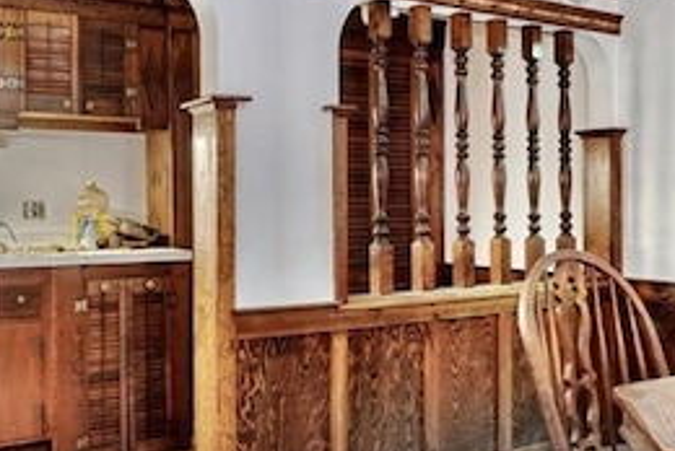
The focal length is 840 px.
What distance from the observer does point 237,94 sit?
9.84ft

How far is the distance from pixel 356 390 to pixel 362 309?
32cm

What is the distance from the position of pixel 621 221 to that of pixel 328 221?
1688 mm

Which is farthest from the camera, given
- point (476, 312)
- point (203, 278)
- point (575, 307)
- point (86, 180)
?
point (86, 180)

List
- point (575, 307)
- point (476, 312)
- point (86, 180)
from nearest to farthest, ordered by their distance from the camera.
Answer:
point (575, 307) < point (476, 312) < point (86, 180)

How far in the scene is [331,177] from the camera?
325 centimetres

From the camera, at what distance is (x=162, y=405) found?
407cm

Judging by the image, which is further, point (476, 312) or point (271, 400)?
point (476, 312)

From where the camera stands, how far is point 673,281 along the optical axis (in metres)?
4.04

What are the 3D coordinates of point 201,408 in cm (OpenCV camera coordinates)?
(-49, 66, 300)

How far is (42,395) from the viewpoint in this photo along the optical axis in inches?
146

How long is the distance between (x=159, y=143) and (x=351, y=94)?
1.26 metres

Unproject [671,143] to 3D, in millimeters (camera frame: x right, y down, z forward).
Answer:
(1547, -381, 4042)

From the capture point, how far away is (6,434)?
3.61 meters

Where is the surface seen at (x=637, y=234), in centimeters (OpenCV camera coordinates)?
(144, 4, 419)

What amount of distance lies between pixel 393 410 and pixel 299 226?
0.86 m

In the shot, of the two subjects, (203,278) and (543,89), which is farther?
(543,89)

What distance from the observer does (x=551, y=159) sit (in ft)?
15.0

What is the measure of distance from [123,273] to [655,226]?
2.54m

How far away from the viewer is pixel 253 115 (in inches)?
120

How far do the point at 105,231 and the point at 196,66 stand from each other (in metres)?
0.98

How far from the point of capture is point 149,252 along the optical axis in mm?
4009
